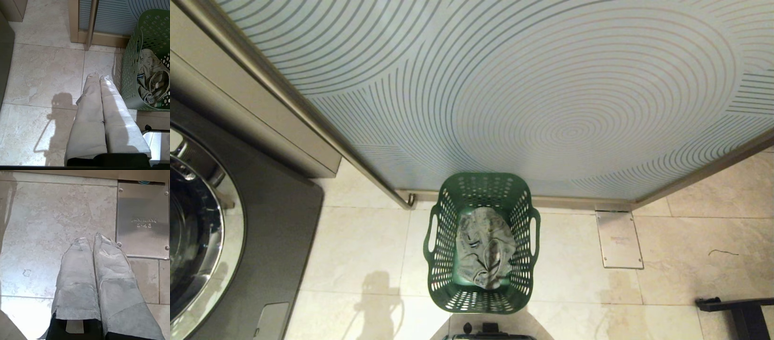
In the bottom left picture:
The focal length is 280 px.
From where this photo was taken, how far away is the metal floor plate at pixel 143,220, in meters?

0.814 m

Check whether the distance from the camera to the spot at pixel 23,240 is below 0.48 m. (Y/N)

N

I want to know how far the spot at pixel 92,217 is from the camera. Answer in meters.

0.808 m

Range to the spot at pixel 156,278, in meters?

0.784 m

